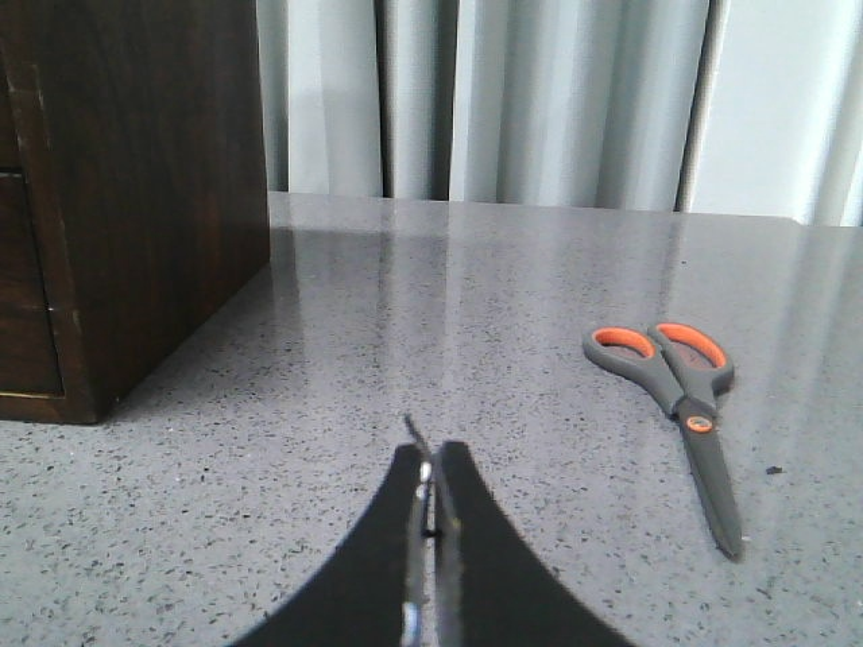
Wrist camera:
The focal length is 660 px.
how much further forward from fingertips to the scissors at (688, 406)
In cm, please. 18.7 centimetres
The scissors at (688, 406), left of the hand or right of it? right
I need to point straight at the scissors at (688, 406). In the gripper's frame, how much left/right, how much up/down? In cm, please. right 12.6 centimetres / down 8.8 centimetres
